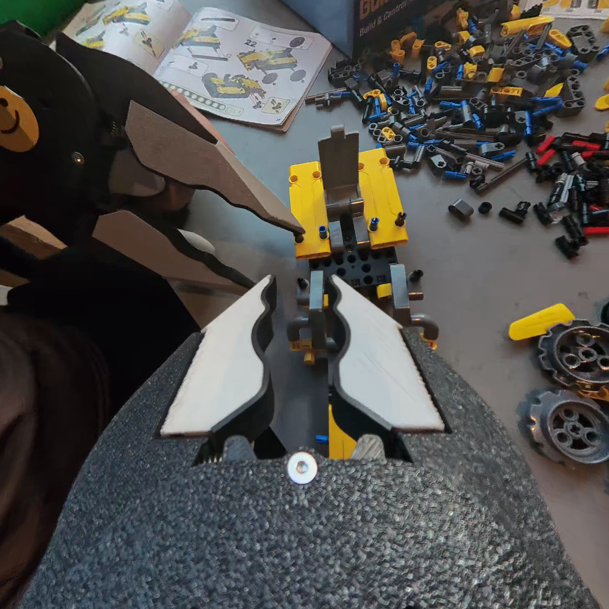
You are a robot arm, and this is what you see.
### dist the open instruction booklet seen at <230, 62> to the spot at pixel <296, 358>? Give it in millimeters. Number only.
312

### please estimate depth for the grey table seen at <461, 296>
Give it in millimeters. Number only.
175

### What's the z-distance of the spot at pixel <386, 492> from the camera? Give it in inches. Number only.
1.9

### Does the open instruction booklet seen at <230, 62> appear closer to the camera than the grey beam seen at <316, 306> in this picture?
No

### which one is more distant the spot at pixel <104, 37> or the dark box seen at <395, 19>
spot at pixel <104, 37>

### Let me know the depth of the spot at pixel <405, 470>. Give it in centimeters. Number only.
5.1

